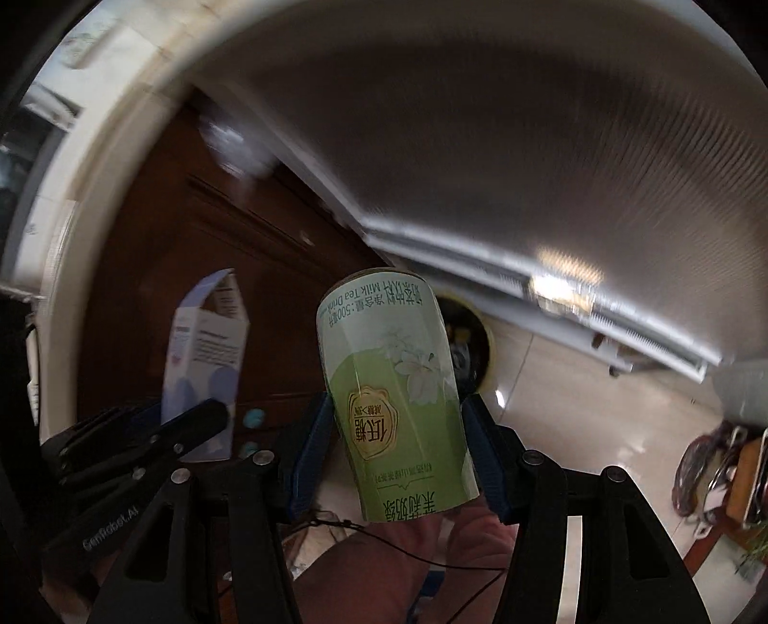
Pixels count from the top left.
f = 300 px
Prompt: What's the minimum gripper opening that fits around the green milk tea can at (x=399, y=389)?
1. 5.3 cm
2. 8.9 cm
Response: 1. 5.3 cm

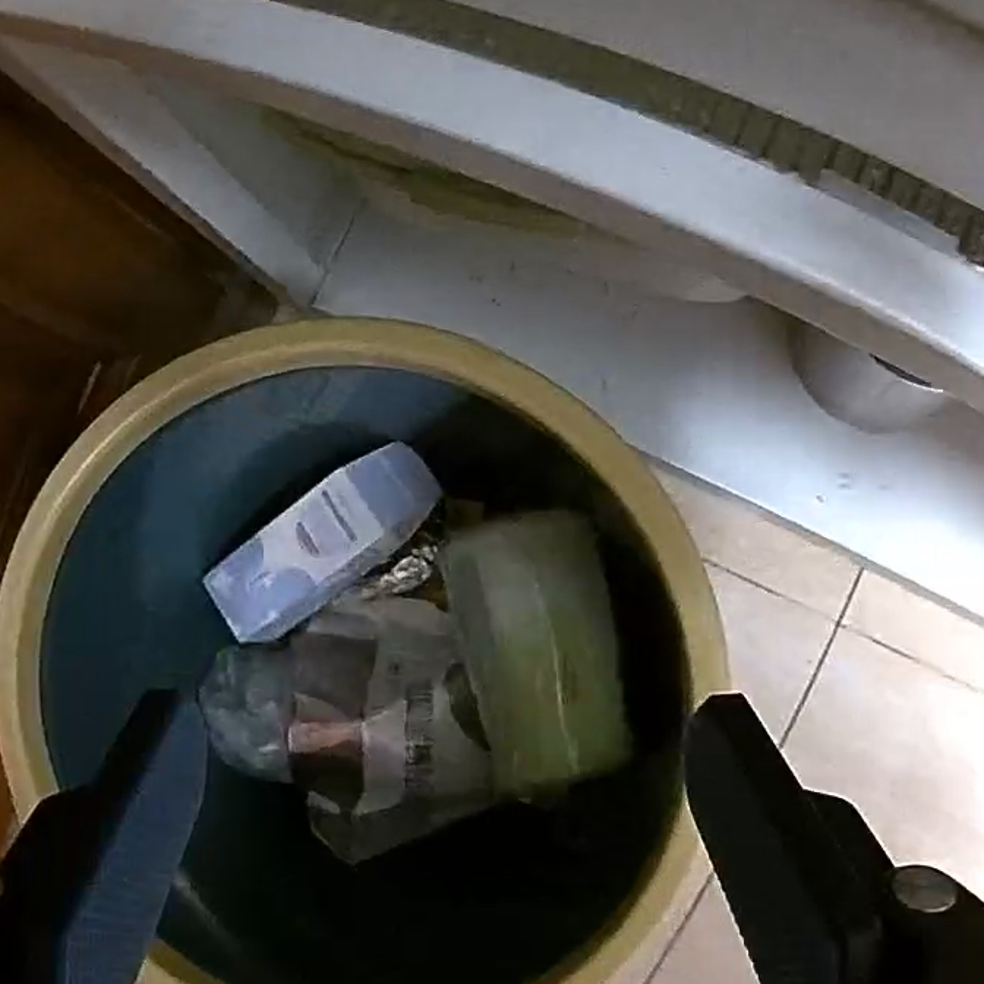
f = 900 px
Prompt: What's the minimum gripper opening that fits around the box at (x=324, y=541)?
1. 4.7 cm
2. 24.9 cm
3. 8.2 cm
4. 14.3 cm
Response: 1. 4.7 cm

